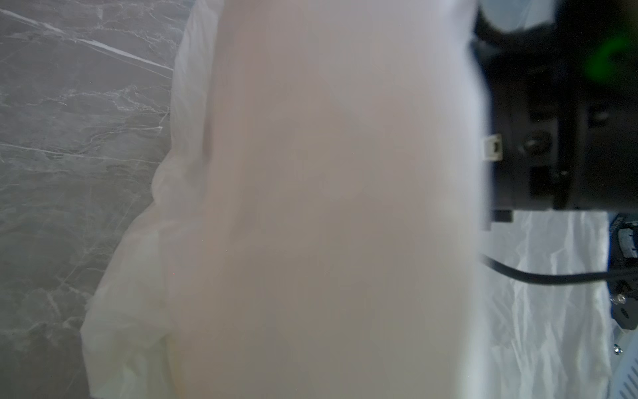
Input: Can you tell how far pixel [59, 98] is from the camera?
A: 21.3 cm
B: 5.9 cm
C: 40.5 cm
D: 11.2 cm
Output: A
Input: Please estimate how far pixel [103, 44] lies from pixel [97, 40]. Use cm.
Output: 0.7 cm
Input: How far is pixel [561, 332] from me, looking through this camera?
A: 12.7 cm
B: 44.8 cm
C: 6.7 cm
D: 23.8 cm
Output: D
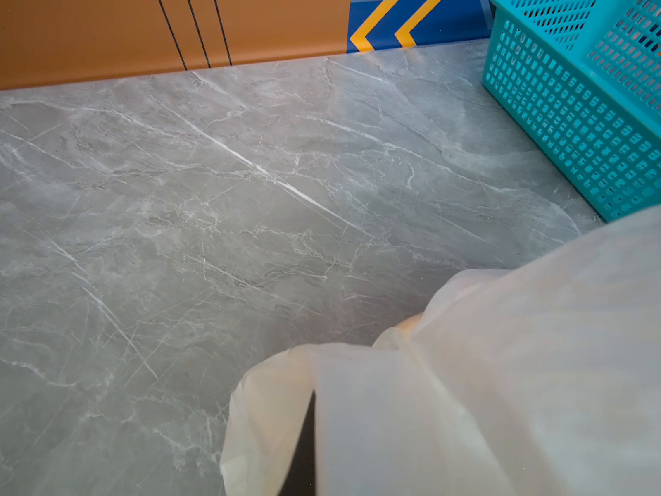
Input: Can you tell how far pixel [181, 303] is from the camera?
A: 17.8 cm
B: 27.1 cm
Output: B
Input: Please estimate how far pixel [36, 463] lies from pixel [85, 479].
A: 4.0 cm
B: 6.1 cm
Output: A
Input: How far is pixel [275, 86] from me, looking through this camera?
A: 19.6 cm
B: 9.1 cm
C: 42.1 cm
Output: C
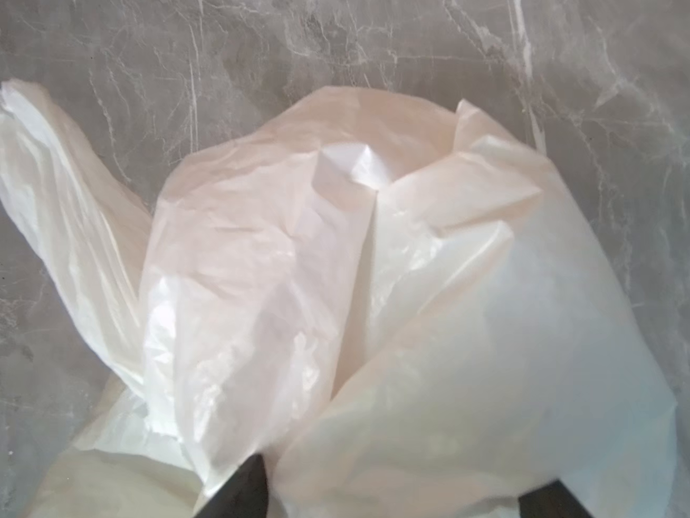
Input: Can you tell how far pixel [85, 2] is from the camera?
A: 29.4 cm
B: 17.1 cm
C: 5.7 cm
D: 9.9 cm
Output: A
Input: Please estimate how far pixel [85, 2] lies from pixel [577, 48].
A: 34.0 cm
B: 17.0 cm
C: 68.1 cm
D: 8.5 cm
Output: A
Input: How far is pixel [682, 472] from me, looking through this camera?
A: 21.7 cm
B: 30.7 cm
C: 15.3 cm
Output: C
